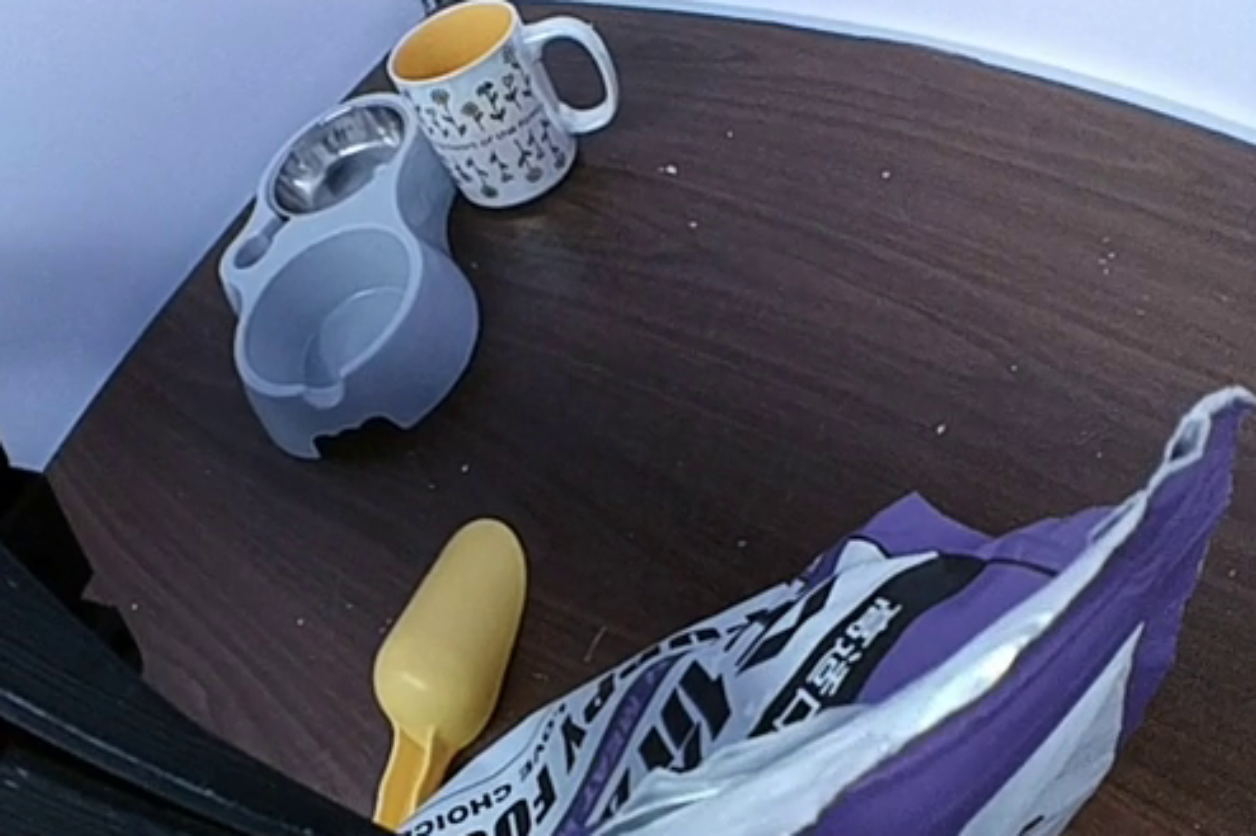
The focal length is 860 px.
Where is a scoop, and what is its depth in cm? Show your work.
Pixel: (443, 656)
Opposite edges: (380, 655), (497, 690)
Span in pixels = √((497 - 380)² + (690 - 655)²) = 122 px
Actual span ≈ 5.7 cm
Depth = focal length × actual span / span in pixels = 860 × 5.7 / 122 = 40.2 cm
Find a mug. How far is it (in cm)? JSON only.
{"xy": [466, 67], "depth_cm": 45.8}
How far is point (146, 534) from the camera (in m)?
0.547
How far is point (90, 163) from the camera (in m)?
0.613
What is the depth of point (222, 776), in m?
0.087
